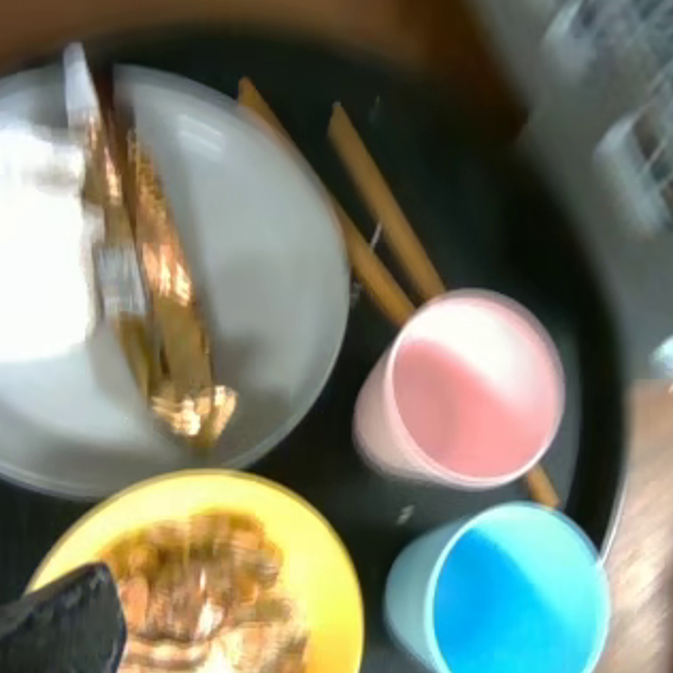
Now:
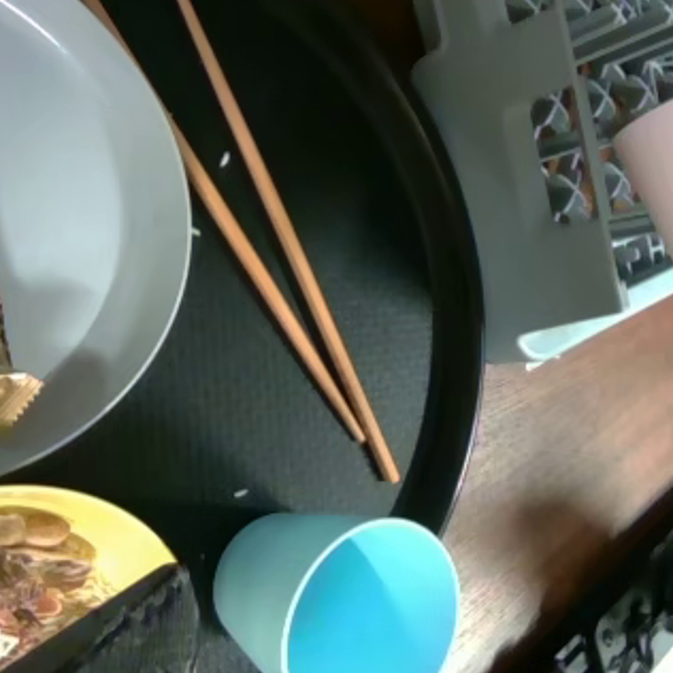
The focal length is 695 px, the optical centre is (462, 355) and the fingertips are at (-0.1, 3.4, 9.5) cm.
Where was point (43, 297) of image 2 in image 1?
[240, 348]
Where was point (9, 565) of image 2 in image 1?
[216, 551]
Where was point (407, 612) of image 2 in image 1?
[551, 594]
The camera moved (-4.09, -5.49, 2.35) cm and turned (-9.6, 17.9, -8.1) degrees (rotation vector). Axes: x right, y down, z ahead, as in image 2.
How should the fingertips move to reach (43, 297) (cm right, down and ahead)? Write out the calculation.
In image 1: (240, 348)
Lens distortion: small
With the camera's turn undone = (240, 348) rotated by (9.6, -17.9, 8.1) degrees = (-31, 163)
Disparity in y = 163 - 297 = -134 px
Pixels from centre = 163 - 355 = -192 px
Depth = (focal length * move down - pixels from centre * move ahead) / disparity = (695 * (-5.49) - (-192) * 2.35) / (-134) = (-3815.55 - (-451.2)) / (-134) = -3364.35 / (-134) = 25.1 cm
Right of the camera ~ -15.3 cm
Down from the camera ~ -2.1 cm
Offset = (right, down, depth) - fingertips = (-15.3, -2.1, 25.1) - (-0.1, 3.4, 9.5) = (-15.2, -5.5, 15.6) cm
Between the fingers? no
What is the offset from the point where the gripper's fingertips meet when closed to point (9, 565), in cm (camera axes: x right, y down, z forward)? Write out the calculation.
In image 1: (216, 551)
Lens distortion: small
With the camera's turn undone = (216, 551) rotated by (9.6, -17.9, 8.1) degrees = (-78, 395)
Disparity in y = 395 - 565 = -170 px
Pixels from centre = 395 - 355 = 40 px
Depth = (focal length * move down - pixels from centre * move ahead) / disparity = (695 * (-5.49) - 40 * 2.35) / (-170) = (-3815.55 - 94) / (-170) = -3909.55 / (-170) = 23.0 cm
Right of the camera ~ -15.2 cm
Down from the camera ~ 7.0 cm
Offset = (right, down, depth) - fingertips = (-15.2, 7.0, 23.0) - (-0.1, 3.4, 9.5) = (-15.1, 3.6, 13.5) cm
Between the fingers? no
